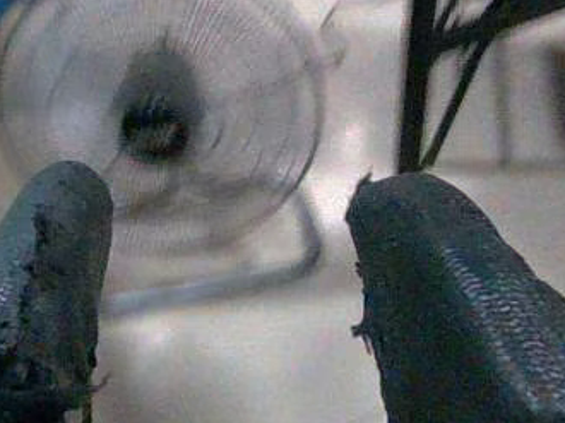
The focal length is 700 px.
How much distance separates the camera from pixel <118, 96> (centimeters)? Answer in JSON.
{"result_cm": 87.0}
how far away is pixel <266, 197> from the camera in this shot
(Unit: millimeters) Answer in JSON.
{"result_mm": 987}
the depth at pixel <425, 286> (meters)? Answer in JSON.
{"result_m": 0.078}
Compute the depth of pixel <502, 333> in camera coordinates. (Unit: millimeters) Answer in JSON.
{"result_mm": 67}
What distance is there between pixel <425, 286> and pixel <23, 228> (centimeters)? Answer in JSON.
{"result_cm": 4.4}
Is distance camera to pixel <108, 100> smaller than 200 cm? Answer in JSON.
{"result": true}
